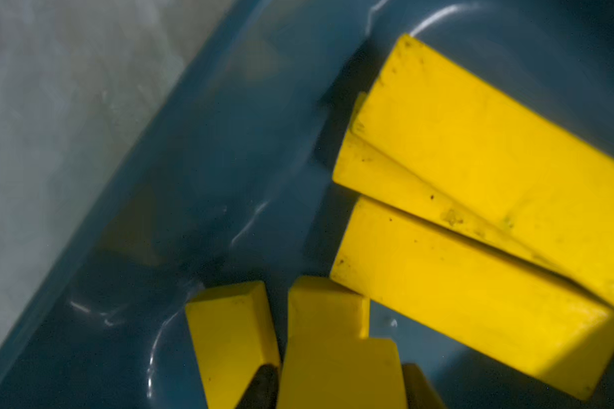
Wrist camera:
the short yellow block at (520, 315) offset from gripper (L/R): 5.9 cm right
end effector approach offset of the short yellow block at (520, 315): 1.7 cm
